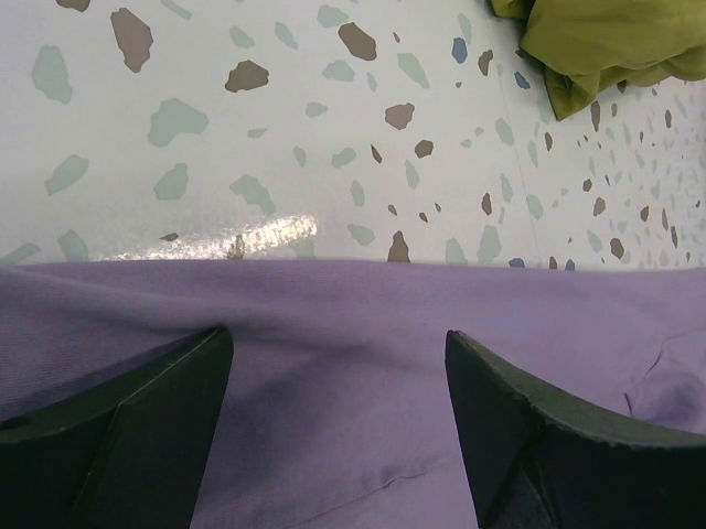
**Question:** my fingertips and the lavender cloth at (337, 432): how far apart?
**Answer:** 4.7 centimetres.

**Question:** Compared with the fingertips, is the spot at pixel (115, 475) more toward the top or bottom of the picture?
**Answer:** Bottom.

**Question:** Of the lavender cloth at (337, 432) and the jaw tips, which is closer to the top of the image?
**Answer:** The jaw tips.

